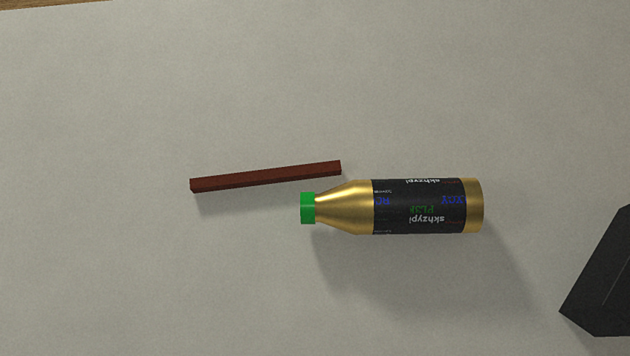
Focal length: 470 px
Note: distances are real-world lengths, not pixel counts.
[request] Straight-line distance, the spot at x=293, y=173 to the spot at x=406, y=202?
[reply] 11.6 centimetres
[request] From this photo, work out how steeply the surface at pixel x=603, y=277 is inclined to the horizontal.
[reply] 90 degrees
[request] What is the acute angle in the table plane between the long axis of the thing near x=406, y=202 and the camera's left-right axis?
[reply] 1 degree
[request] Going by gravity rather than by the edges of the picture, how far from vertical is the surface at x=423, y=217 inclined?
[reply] 51 degrees
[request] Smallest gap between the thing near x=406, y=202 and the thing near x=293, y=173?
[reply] 1.9 centimetres
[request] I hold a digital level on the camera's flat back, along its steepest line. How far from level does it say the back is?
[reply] 19 degrees
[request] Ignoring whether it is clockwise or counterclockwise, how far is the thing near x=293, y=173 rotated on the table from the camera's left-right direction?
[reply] 7 degrees
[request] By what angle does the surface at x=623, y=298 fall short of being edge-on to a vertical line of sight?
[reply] 90 degrees
